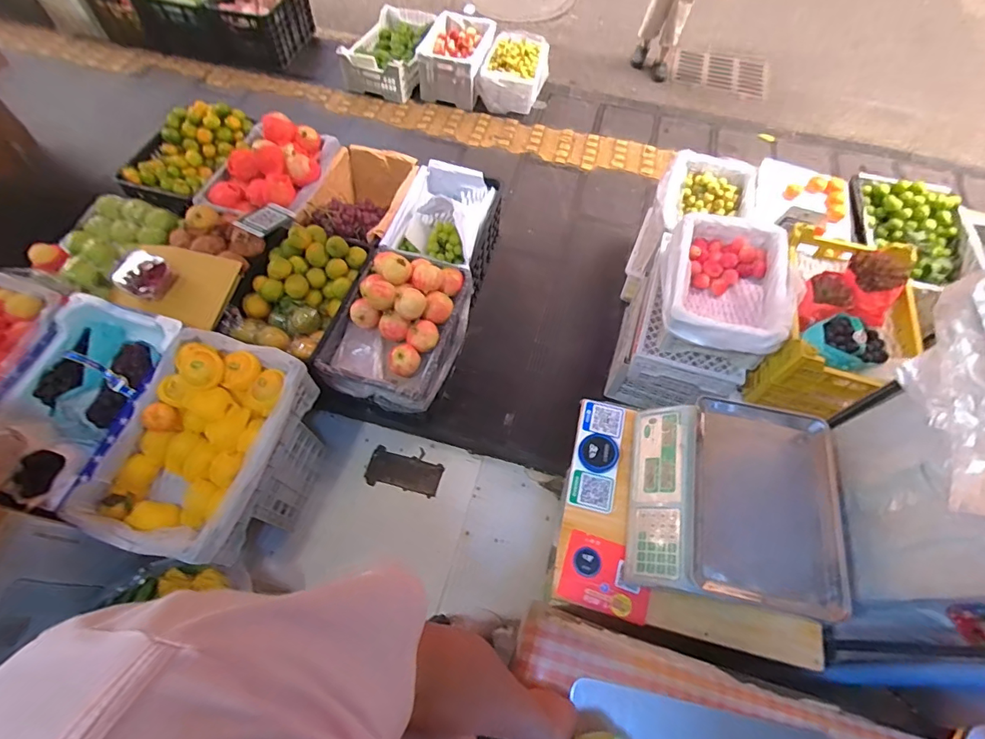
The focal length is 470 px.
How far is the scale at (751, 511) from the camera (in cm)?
82.6
